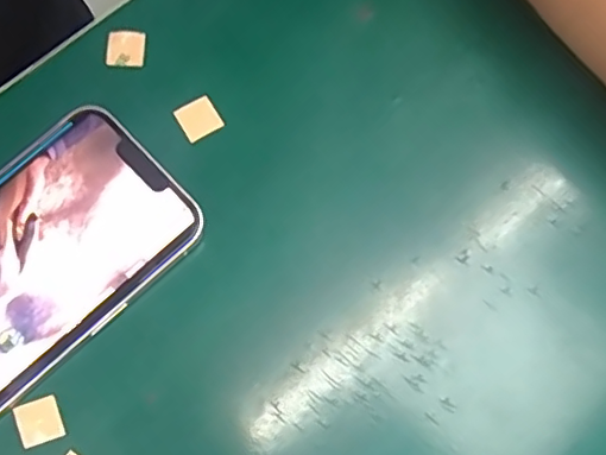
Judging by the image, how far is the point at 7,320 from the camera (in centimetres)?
23.0

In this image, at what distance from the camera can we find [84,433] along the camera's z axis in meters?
0.228

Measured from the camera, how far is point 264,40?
28.8cm

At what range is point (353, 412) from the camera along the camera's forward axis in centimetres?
24.3

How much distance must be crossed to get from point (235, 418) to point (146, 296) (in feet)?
0.179

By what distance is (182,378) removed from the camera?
23.8 centimetres

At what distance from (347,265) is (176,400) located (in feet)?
0.266

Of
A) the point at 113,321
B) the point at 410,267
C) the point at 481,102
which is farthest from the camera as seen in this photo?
the point at 481,102

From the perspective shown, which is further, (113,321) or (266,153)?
(266,153)

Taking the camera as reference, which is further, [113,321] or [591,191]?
[591,191]

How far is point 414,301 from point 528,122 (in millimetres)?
86

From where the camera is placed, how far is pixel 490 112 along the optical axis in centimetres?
28.7

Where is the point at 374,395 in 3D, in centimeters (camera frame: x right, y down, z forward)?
(2.5, 6.0, 24.6)

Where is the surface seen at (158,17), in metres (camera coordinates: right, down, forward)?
(-0.061, -0.087, 0.284)

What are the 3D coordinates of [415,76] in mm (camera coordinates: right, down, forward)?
(44, -60, 290)

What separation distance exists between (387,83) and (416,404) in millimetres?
129

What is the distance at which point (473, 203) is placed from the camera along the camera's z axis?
0.273 meters

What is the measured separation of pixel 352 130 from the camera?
0.282 metres

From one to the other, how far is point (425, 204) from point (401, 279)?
32mm

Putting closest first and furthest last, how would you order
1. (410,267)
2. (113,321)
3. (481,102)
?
(113,321) < (410,267) < (481,102)

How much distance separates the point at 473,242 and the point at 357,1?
4.36 inches

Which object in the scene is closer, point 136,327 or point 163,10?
point 136,327

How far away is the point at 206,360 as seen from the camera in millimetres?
241
